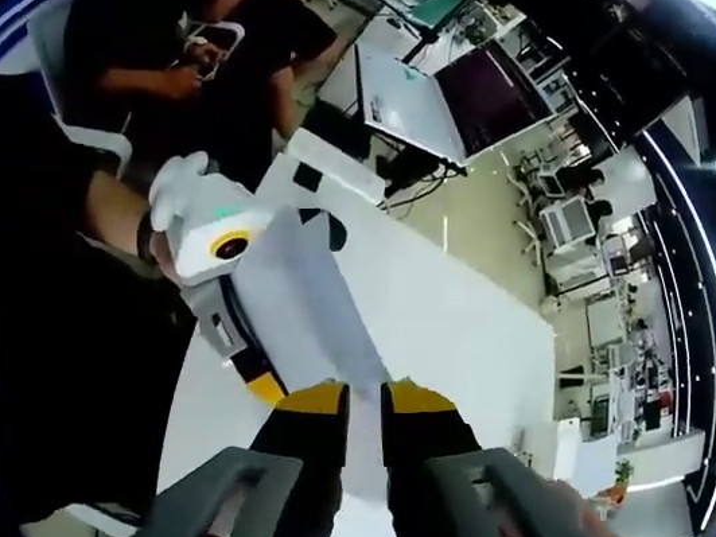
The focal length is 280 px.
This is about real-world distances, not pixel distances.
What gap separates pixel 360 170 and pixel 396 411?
0.55m

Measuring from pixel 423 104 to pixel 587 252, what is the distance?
10.577 ft

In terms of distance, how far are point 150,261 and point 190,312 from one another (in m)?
0.20

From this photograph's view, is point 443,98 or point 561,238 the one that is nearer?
point 443,98

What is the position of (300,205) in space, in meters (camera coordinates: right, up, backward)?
(-0.100, 0.110, -0.481)

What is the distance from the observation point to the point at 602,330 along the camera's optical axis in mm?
3670

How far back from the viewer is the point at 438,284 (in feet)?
2.02

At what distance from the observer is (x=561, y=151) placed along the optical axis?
9.953 feet

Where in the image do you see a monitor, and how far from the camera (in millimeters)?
(471, 90), 551 millimeters

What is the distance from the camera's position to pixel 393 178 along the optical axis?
5.799 ft

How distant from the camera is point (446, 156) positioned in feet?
1.76

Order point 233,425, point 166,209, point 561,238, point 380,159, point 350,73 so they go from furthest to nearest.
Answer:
point 561,238 > point 380,159 > point 350,73 > point 233,425 > point 166,209

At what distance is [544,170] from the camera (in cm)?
281.4

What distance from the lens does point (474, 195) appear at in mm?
2589

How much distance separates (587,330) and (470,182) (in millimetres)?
3965

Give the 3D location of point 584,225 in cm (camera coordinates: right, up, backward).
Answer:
(229.3, 40.7, -217.2)

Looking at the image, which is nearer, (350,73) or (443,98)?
(443,98)

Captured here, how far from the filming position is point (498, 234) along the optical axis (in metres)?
2.61
